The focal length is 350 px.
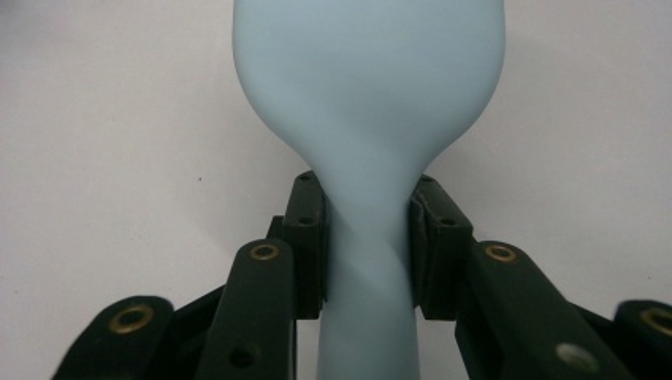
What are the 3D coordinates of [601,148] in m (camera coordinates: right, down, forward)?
(0.119, -0.019, 0.153)

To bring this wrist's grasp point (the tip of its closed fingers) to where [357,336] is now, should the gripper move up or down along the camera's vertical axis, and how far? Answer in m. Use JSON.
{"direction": "down", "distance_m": 0.029}

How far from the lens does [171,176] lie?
0.173 m

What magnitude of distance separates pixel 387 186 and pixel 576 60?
151 millimetres

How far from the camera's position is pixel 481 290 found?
0.207 ft

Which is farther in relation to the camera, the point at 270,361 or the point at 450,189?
the point at 450,189

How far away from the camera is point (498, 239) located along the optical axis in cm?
14.3

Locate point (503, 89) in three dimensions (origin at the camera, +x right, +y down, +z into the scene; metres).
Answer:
(0.083, -0.050, 0.171)

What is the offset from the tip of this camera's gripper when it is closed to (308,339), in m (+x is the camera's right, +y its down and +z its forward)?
(-0.020, 0.055, 0.028)

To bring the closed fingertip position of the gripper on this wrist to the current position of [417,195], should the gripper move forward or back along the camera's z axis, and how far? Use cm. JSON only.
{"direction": "back", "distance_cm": 2.2}

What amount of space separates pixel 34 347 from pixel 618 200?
25.7 centimetres

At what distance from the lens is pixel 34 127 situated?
0.646 ft

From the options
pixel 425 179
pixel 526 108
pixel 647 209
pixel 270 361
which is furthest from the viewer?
pixel 526 108

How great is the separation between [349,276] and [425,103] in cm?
4.5

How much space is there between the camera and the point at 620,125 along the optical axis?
0.513 ft

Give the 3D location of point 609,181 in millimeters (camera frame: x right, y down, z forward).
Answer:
(118, -4, 147)

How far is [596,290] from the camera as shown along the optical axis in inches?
5.20

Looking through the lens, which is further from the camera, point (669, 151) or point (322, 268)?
point (669, 151)

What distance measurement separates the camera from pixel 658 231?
0.137 meters

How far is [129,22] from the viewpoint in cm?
22.3

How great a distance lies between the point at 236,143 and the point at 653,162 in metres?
0.191

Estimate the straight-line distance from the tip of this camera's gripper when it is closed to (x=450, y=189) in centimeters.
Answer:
6.0

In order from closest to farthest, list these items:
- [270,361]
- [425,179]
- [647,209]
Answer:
[270,361]
[425,179]
[647,209]

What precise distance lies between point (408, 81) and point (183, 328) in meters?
0.066

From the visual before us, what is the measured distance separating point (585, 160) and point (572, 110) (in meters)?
0.027

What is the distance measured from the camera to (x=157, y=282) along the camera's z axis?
0.153 m

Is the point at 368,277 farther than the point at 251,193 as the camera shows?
No
